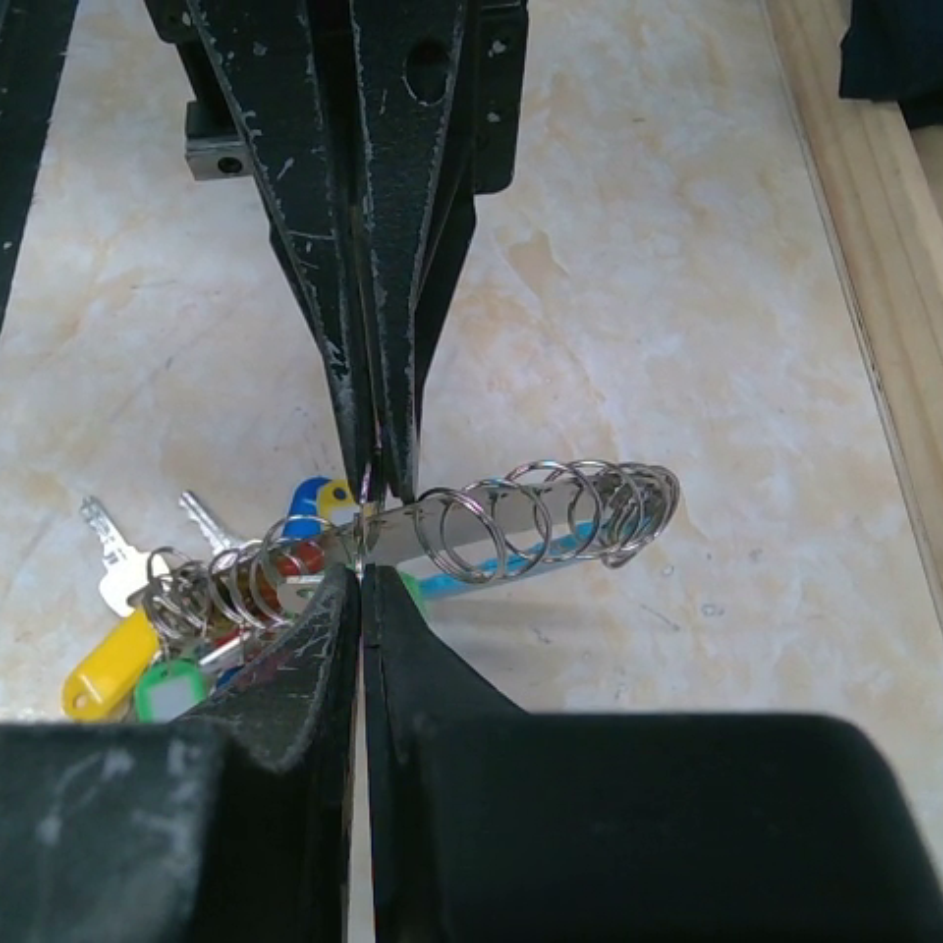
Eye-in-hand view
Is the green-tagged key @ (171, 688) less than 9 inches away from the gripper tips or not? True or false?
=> True.
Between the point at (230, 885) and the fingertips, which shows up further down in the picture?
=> The point at (230, 885).
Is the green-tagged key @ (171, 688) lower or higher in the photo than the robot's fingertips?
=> Lower.
